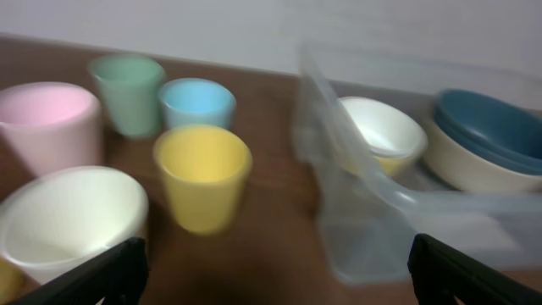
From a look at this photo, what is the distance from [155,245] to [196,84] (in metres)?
0.18

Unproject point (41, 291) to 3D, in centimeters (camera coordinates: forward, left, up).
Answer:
(6.1, 5.2, -3.1)

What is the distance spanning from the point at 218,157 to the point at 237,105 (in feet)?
0.68

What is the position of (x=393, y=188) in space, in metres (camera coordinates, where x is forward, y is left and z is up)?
(0.164, -0.072, -0.021)

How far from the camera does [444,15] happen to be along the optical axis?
1.725 feet

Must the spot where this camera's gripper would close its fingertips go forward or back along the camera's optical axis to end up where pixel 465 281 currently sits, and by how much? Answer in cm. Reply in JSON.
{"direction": "back", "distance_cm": 3.1}

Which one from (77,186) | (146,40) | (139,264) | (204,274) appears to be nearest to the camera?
(139,264)

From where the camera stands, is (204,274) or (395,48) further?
(395,48)

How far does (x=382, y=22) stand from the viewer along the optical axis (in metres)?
0.53

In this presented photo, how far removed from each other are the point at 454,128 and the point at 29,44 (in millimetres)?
711

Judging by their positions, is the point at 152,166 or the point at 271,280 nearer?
the point at 271,280

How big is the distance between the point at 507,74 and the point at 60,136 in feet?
2.67

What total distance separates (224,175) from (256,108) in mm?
213

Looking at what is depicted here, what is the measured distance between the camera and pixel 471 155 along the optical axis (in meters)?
0.33

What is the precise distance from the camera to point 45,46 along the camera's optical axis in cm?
50.8

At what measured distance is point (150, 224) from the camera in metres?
0.27

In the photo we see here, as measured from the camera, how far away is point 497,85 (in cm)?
61.3

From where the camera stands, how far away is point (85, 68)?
0.47m

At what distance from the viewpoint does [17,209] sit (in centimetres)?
17.1

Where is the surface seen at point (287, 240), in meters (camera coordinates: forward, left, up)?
(0.279, -0.015, -0.088)

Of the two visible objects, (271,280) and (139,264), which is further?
(271,280)

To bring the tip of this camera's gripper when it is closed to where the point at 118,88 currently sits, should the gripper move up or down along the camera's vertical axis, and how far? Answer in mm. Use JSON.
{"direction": "up", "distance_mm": 105}

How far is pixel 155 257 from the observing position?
0.24 meters

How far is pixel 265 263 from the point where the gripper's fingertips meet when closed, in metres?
0.17

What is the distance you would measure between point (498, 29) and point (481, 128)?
10.58 inches

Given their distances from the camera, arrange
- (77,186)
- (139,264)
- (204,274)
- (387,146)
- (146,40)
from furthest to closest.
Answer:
(146,40), (387,146), (204,274), (77,186), (139,264)

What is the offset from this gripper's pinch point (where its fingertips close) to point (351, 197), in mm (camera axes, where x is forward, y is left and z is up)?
(115, -61, 0)
